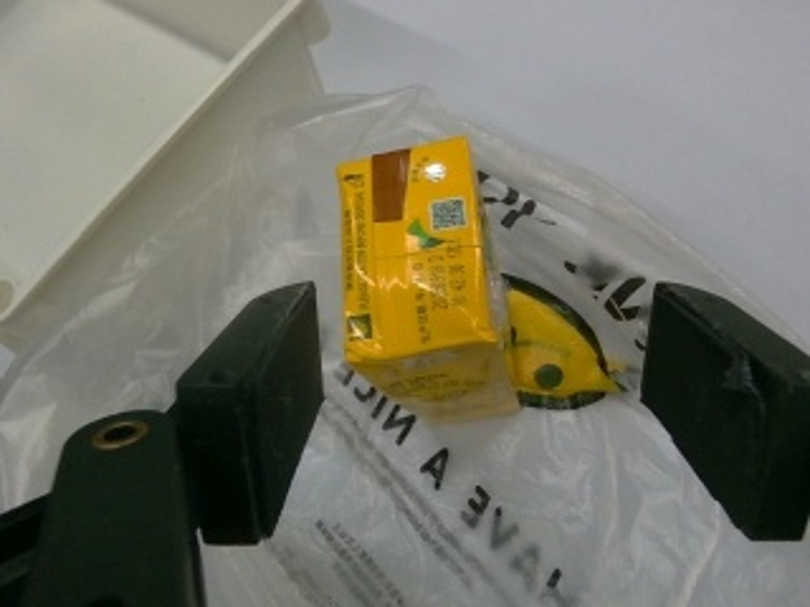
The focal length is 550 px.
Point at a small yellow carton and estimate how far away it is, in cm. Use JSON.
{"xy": [423, 299], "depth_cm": 14.2}
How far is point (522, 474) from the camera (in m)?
0.223
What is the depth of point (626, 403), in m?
0.226
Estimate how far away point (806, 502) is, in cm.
7.2
